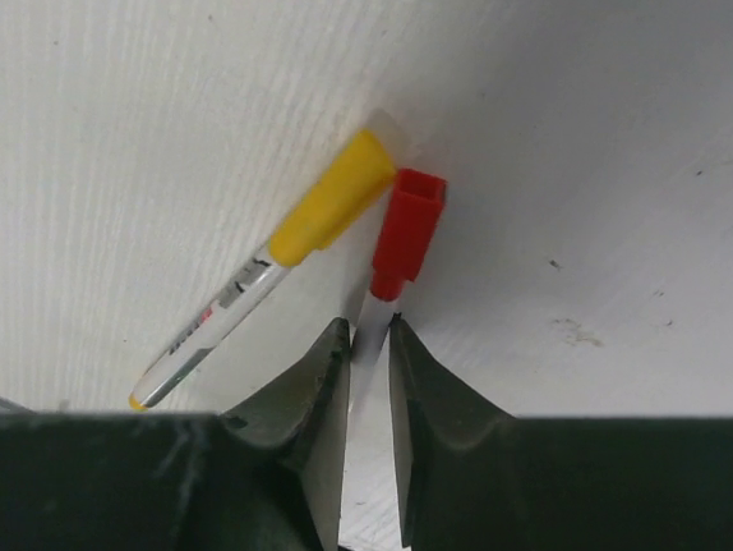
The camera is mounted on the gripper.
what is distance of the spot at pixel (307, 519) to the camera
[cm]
6 centimetres

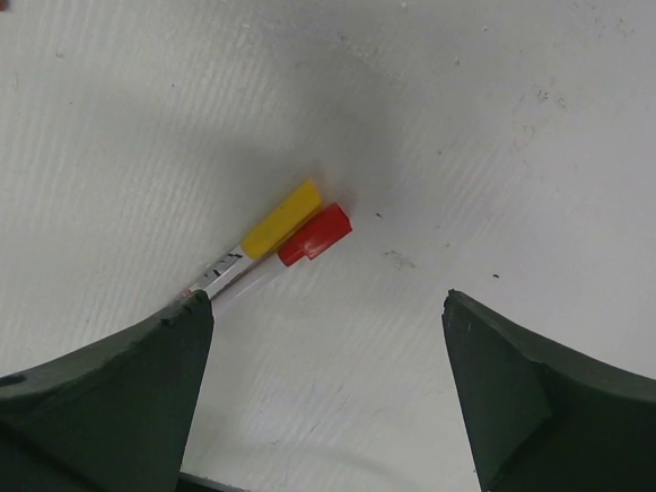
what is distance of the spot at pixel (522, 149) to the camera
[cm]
19 centimetres

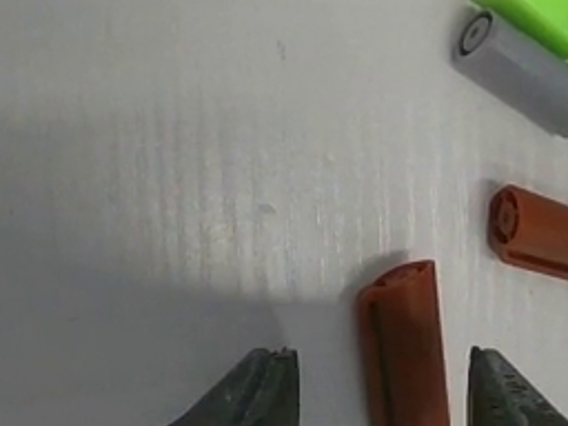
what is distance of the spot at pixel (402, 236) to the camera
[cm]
16 centimetres

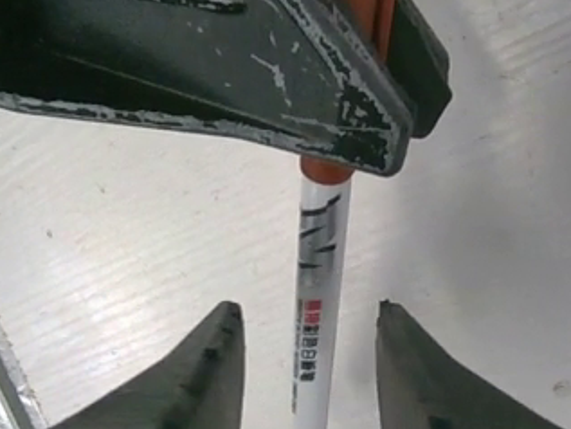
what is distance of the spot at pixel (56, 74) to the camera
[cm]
13 centimetres

